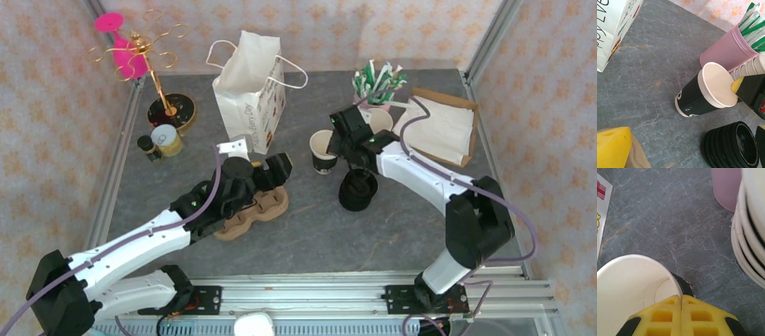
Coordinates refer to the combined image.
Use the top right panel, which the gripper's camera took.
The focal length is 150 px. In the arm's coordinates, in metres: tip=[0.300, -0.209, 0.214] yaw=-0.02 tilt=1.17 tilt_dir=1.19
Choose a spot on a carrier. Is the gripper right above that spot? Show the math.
Carrier: at (637, 157)
Going straight down, the gripper lands at: (613, 157)
Offset right in the picture ≈ 0.011 m
Offset up in the picture ≈ -0.004 m
Picture right, in the arm's axes = (cos(yaw), sin(yaw)) = (cos(-0.02), sin(-0.02)) = (1.000, -0.020)
Picture up, in the arm's axes = (-sin(yaw), cos(yaw)) = (0.020, 1.000)
Move = offset right × picture right + offset up × picture up = 0.011 × (1.000, -0.020) + (-0.004) × (0.020, 1.000) = (0.011, -0.004) m
Target = tip + move = (0.300, -0.209) + (0.011, -0.004) = (0.311, -0.213) m
Length of the move = √(0.011² + (-0.004)²) = 0.012 m
Lined up (within 0.02 m)? 0.012 < 0.02, so yes
